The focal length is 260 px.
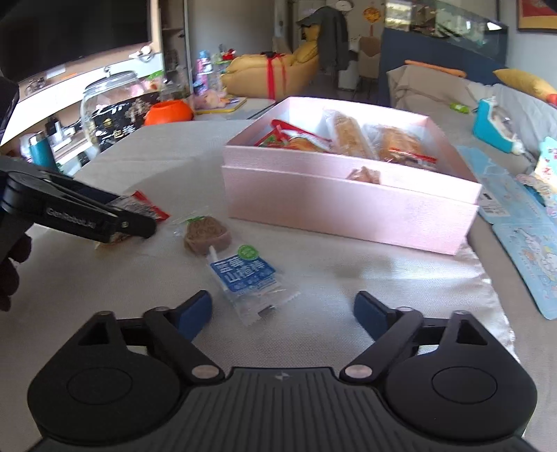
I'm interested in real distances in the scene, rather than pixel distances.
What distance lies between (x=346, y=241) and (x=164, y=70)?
2696 mm

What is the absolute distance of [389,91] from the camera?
1489 mm

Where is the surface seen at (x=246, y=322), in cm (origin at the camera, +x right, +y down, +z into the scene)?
(-2.1, 5.2, 14.7)

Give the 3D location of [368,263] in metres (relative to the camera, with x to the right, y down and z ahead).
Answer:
(0.062, 0.020, 0.180)

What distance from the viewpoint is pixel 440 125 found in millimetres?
797

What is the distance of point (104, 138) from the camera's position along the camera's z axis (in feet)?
2.08

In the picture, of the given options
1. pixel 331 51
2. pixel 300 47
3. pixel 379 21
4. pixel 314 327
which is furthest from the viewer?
pixel 379 21

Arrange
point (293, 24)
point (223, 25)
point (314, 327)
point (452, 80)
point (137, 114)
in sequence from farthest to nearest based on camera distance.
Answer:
1. point (293, 24)
2. point (223, 25)
3. point (452, 80)
4. point (137, 114)
5. point (314, 327)

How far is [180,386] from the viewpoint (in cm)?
5.0

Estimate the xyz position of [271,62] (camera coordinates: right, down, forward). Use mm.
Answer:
(-72, -1182, 1497)

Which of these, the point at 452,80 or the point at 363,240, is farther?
the point at 452,80

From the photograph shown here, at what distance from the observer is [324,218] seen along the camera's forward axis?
195 millimetres

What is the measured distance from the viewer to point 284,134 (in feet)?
0.84

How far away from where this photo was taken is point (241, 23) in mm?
3010

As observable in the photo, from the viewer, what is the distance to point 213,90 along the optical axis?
3.139 ft

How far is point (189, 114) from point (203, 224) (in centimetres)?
59.0

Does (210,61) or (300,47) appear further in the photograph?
(210,61)

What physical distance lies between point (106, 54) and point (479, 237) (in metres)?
2.49

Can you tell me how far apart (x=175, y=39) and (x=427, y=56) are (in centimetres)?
236.6

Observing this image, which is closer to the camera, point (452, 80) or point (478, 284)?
point (478, 284)

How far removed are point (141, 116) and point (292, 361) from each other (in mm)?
834

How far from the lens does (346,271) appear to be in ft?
0.58

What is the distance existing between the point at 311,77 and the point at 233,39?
7.836 ft
